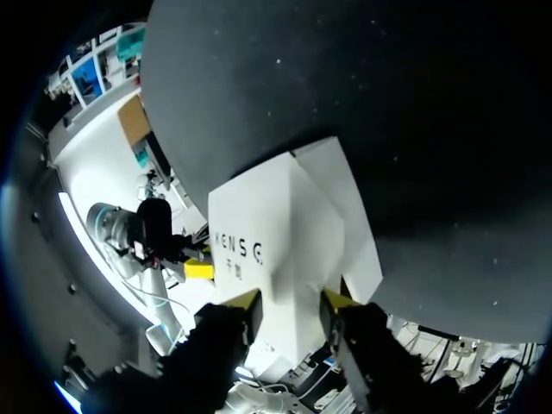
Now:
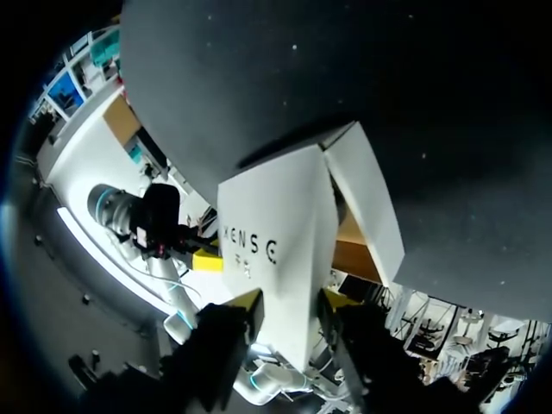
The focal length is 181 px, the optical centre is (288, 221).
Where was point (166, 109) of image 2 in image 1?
[174, 117]
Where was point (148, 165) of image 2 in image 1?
[153, 171]
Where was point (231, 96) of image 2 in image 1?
[228, 108]
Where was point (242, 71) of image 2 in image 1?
[239, 85]
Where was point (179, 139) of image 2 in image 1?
[182, 148]
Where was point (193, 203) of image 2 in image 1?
[190, 218]
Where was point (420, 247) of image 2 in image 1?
[399, 271]
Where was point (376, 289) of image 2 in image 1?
hidden
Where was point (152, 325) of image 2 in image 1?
[134, 330]
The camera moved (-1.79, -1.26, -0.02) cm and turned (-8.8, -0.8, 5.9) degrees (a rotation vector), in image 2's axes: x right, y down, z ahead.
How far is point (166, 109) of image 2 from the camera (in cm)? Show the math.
Match in image 1: (174, 117)
Lens distortion: too large to triangulate
Estimated depth ~ 23.6 cm
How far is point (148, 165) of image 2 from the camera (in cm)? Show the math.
Match in image 1: (153, 171)
Lens distortion: too large to triangulate
Estimated depth ~ 123.9 cm
